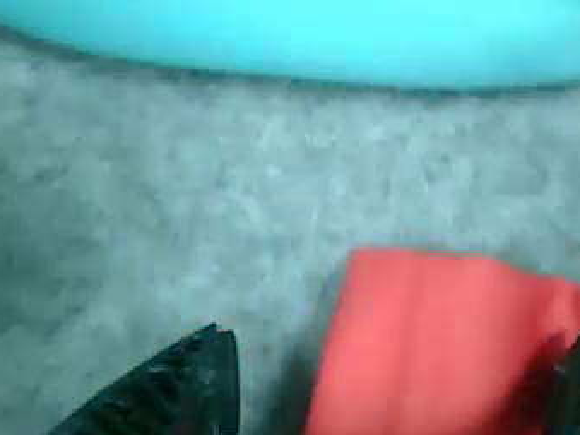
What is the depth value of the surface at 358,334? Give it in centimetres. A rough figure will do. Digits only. 13
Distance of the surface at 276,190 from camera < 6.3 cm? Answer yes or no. No.
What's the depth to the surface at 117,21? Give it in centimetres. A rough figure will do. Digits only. 10
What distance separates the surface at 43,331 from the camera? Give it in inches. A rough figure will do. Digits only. 5
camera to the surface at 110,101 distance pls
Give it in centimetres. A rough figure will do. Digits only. 12
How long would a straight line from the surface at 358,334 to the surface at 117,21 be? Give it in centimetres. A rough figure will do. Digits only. 6
